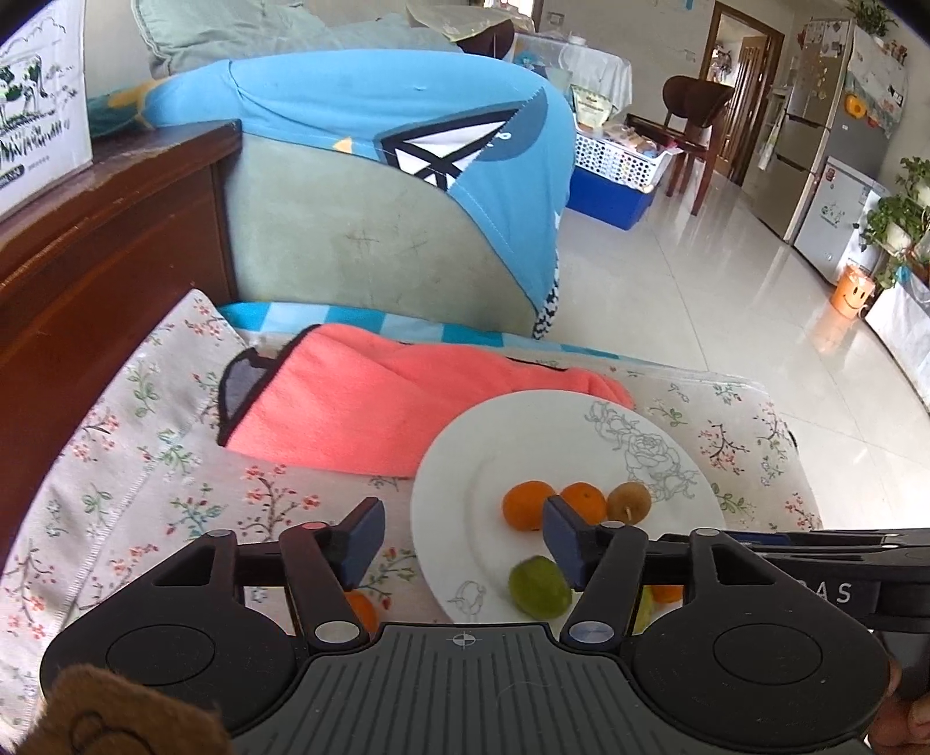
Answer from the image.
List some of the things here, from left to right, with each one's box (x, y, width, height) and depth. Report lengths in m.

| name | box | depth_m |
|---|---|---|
| red cloth | [226, 324, 408, 153] | 0.272 |
| white plate | [411, 390, 313, 233] | 0.225 |
| orange fruit | [502, 481, 54, 50] | 0.231 |
| green fruit | [509, 556, 63, 65] | 0.197 |
| orange fruit | [560, 482, 47, 43] | 0.236 |
| blue storage box | [567, 167, 89, 63] | 1.538 |
| white plastic basket | [575, 132, 105, 61] | 1.422 |
| brown round fruit | [607, 481, 45, 44] | 0.239 |
| brown wooden chair | [627, 76, 108, 139] | 1.680 |
| orange fruit | [651, 585, 33, 19] | 0.202 |

